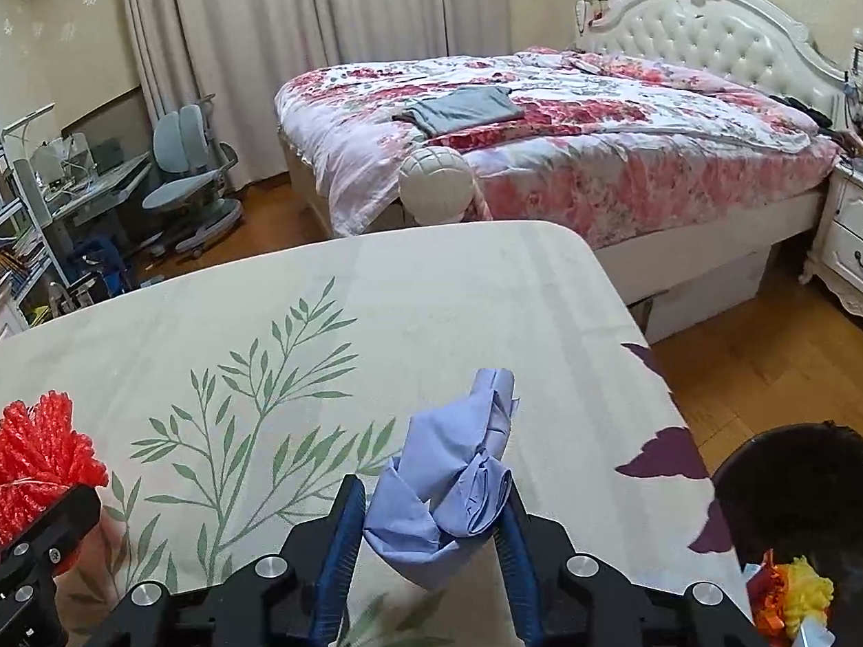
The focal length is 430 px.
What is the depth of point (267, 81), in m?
1.969
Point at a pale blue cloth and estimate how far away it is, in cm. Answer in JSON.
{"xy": [436, 502], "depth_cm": 10.8}
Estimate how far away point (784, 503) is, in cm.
25.2
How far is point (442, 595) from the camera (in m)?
0.132
